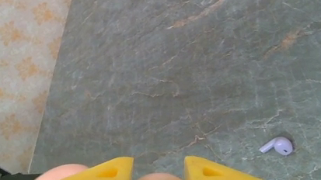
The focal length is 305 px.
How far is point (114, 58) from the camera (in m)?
0.534
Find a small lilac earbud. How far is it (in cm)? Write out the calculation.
Location: (276, 145)
Opposite edges: (265, 143), (293, 147)
Size in the image = sqrt((293 - 265)**2 + (147 - 143)**2) = 28 px
Physical size ~ 2.5 cm
Depth = focal length * physical size / size in the image = 305 * 2.5 / 28 = 27.2 cm
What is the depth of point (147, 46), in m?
0.477
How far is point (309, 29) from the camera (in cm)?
29.9
